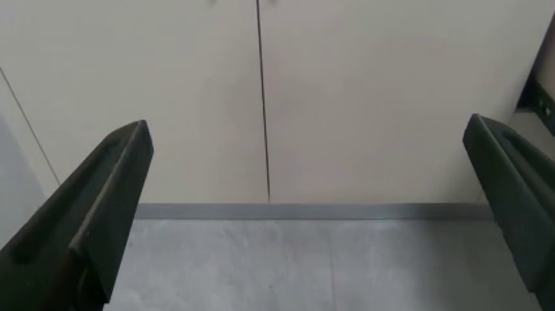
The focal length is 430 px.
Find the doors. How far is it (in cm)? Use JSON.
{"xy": [384, 55], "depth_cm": 60.8}
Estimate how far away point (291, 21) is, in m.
0.576
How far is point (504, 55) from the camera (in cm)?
60.2
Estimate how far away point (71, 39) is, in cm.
59.9
